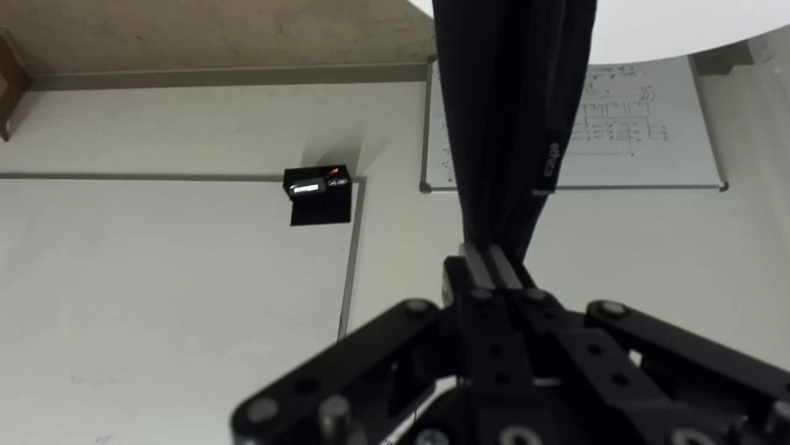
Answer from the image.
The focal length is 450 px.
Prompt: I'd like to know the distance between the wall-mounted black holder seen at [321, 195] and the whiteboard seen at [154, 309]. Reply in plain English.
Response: Approximately 2.0 ft.

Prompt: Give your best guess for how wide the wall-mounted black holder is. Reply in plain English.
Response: Looks like 0.6 ft.

